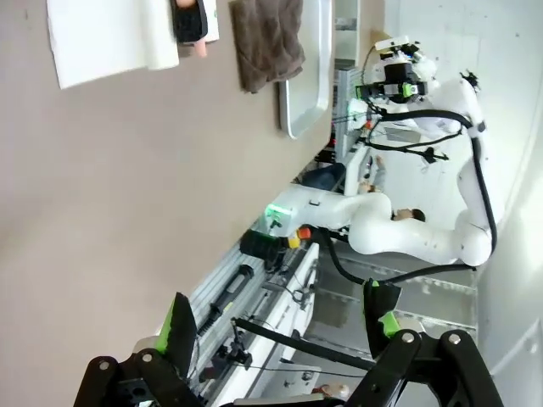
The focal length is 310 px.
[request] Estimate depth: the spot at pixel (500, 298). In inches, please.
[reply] 110.4 inches from the camera.
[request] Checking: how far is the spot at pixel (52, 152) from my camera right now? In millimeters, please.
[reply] That's 217 millimeters.
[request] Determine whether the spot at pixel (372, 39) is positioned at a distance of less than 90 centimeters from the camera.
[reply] no
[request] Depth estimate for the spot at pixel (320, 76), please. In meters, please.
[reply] Its depth is about 0.799 meters.
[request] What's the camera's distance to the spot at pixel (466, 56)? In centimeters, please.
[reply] Maybe 284.6 centimeters.
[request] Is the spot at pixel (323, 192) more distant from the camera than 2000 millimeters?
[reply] no
